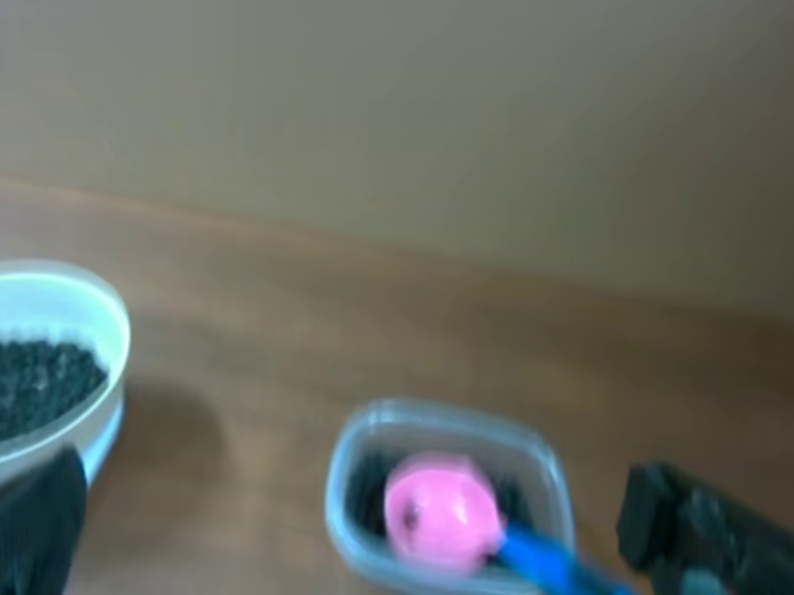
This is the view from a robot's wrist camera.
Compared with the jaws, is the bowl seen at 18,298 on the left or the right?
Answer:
Left.
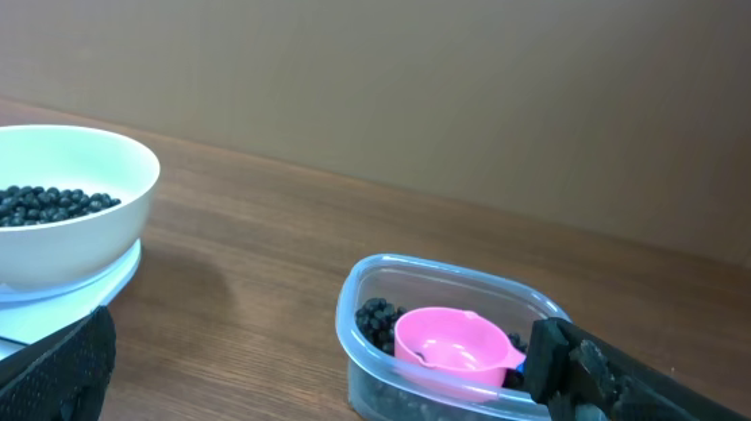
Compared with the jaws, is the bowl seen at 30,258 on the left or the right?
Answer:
Left.
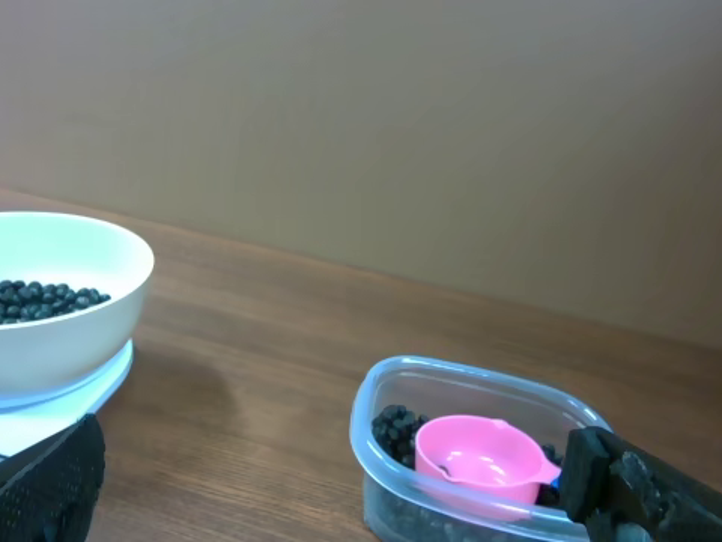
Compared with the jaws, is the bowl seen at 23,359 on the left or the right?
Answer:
Left.
